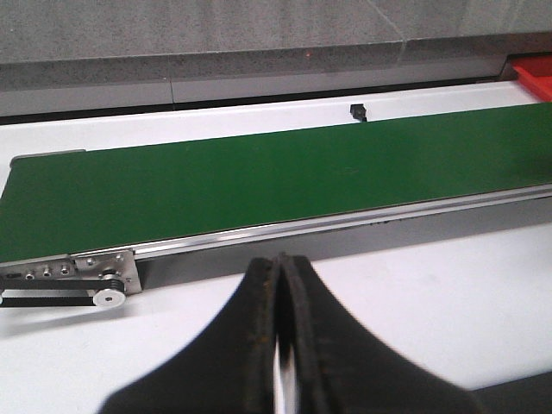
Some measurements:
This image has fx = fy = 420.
what is distance between the surface at (163, 34) and the surface at (526, 181)
A rough figure will do.
21in
Depth of the surface at (248, 302) from the viewer? A rough figure will do.
4in
What's the distance from my viewpoint to the surface at (510, 103)? A rough figure will do.
28in
Which of these two is further from the camera: the surface at (163, 34), the surface at (174, 382)?
The surface at (163, 34)
distance from camera to the surface at (526, 181)? A rough figure will do.
18in
Q: distance between the surface at (510, 103) and the surface at (248, 302)? A rough figure will do.
30in
Relative to the camera, is the surface at (82, 298) farther off than the surface at (372, 68)?
No
